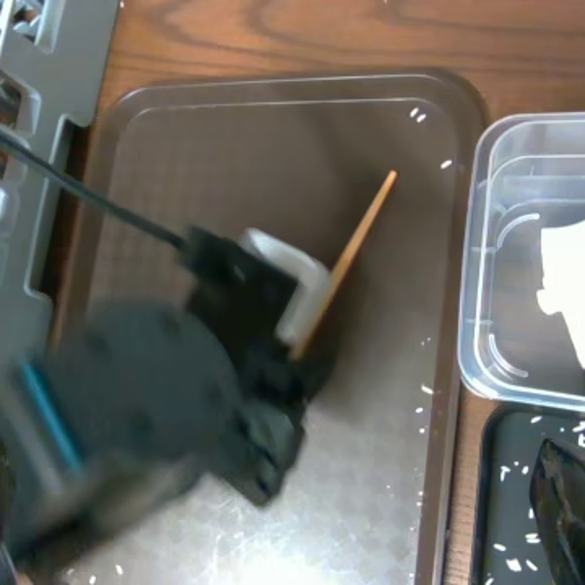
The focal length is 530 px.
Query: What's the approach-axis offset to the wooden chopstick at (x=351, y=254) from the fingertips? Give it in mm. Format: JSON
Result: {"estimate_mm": 265}
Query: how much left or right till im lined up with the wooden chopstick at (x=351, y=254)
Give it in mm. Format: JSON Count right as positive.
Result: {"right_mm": 57}
